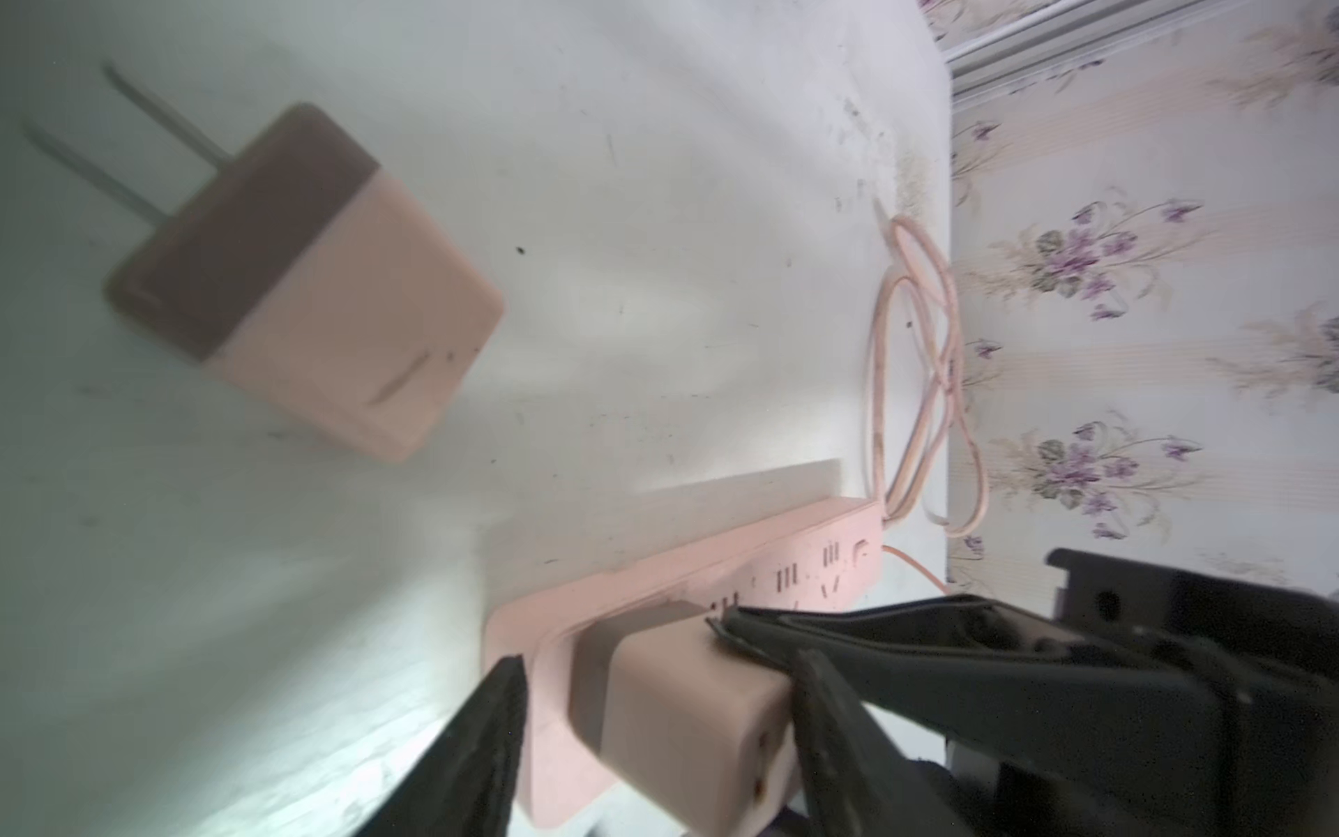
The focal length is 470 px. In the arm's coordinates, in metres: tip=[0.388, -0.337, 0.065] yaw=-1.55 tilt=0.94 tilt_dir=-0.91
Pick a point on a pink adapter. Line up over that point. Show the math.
Pink adapter: pixel (681, 724)
Spot straight below the gripper: (654, 674)
Gap right in the picture ~ -0.003 m
Gap up in the picture ~ -0.004 m
Picture right, in the arm's axes = (cos(yaw), sin(yaw)) = (cos(-1.55), sin(-1.55)) = (0.021, -1.000)
Picture up, in the arm's axes = (-sin(yaw), cos(yaw)) = (1.000, 0.021)
Move = gap right * picture right + gap up * picture up = -0.003 * (0.021, -1.000) + (-0.004) * (1.000, 0.021) = (-0.004, 0.003) m
Target = tip + move = (0.388, -0.337) + (-0.004, 0.003) = (0.384, -0.334) m
Length of the move = sqrt((-0.004)**2 + 0.003**2) = 0.005 m
Lined up before the move (within 0.02 m)? 0.005 < 0.02, so yes
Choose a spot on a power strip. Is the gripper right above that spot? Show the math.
Power strip: pixel (761, 566)
Spot straight below the gripper: (654, 674)
Gap right in the picture ~ 0.078 m
Gap up in the picture ~ 0.001 m
Picture right, in the arm's axes = (cos(yaw), sin(yaw)) = (cos(-1.55), sin(-1.55)) = (0.021, -1.000)
Picture up, in the arm's axes = (-sin(yaw), cos(yaw)) = (1.000, 0.021)
Move = gap right * picture right + gap up * picture up = 0.078 * (0.021, -1.000) + 0.001 * (1.000, 0.021) = (0.003, -0.078) m
Target = tip + move = (0.388, -0.337) + (0.003, -0.078) = (0.391, -0.415) m
Length of the move = sqrt(0.003**2 + (-0.078)**2) = 0.078 m
Lined up (within 0.02 m)? 0.078 >= 0.02, so no
